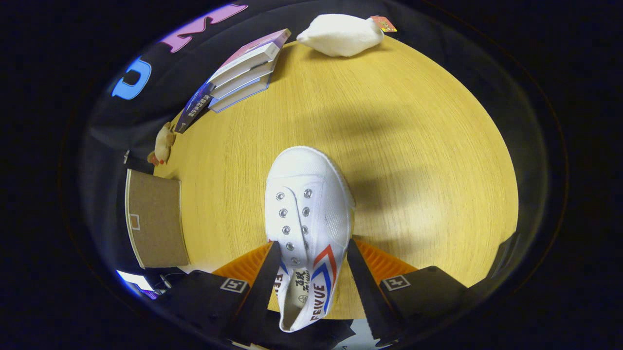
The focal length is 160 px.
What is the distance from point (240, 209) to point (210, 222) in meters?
0.099

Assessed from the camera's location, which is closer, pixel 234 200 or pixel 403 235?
pixel 403 235

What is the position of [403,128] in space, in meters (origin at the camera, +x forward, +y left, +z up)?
(0.165, -0.108, 0.075)

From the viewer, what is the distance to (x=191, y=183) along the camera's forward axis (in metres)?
0.308

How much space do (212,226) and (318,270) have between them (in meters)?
0.241

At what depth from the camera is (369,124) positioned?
7.16 inches

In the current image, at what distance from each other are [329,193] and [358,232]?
0.071 metres

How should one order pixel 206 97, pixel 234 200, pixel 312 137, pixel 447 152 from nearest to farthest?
1. pixel 447 152
2. pixel 312 137
3. pixel 234 200
4. pixel 206 97

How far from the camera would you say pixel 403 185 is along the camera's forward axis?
15.5 centimetres

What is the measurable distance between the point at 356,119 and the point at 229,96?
0.289m

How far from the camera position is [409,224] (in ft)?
0.476

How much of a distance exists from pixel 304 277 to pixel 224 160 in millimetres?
261

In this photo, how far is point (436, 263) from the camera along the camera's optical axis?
120 mm

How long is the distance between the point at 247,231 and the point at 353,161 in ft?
0.628

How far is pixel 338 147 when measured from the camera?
19.1cm

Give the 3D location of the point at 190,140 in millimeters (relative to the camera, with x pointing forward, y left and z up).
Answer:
(362, 384, 145)

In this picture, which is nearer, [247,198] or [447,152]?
[447,152]

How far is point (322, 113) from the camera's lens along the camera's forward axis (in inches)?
8.24

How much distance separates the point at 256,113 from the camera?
0.857ft

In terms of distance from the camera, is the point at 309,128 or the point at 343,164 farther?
the point at 309,128

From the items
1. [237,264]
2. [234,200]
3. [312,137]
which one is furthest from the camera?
[234,200]

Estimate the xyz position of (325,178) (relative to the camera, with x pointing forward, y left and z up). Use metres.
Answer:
(0.134, -0.009, 0.003)

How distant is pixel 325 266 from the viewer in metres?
0.119
